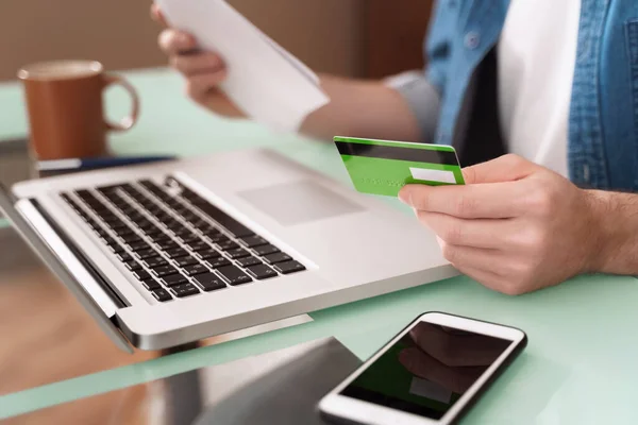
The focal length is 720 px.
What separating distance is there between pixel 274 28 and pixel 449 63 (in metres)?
1.59

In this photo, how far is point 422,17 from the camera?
2504 millimetres

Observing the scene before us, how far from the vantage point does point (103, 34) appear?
2.35 m

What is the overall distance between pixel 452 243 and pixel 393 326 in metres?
0.08

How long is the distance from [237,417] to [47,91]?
617 mm

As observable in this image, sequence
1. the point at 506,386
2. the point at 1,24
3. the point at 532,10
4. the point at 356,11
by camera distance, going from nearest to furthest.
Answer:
the point at 506,386
the point at 532,10
the point at 1,24
the point at 356,11

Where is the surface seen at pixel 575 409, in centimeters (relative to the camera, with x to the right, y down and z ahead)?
(15, 12, 43)

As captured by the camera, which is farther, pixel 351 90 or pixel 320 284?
pixel 351 90

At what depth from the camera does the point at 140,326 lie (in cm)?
49

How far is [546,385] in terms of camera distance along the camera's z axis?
0.45 m

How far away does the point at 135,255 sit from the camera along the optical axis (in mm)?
602

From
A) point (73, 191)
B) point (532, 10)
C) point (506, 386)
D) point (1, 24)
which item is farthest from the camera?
point (1, 24)

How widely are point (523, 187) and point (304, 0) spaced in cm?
222

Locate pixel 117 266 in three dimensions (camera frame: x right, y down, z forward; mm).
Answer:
(-163, 43, 585)

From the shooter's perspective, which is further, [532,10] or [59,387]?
[532,10]

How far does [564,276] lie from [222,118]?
691 mm

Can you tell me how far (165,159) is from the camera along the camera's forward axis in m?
0.90

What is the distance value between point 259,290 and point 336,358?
0.28 ft

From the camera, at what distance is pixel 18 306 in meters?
0.55

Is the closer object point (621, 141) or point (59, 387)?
point (59, 387)

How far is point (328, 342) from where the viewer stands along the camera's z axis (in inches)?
19.7

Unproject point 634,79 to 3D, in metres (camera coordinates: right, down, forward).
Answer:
(0.34, -0.15, 0.79)

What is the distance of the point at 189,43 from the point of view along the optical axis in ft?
2.97
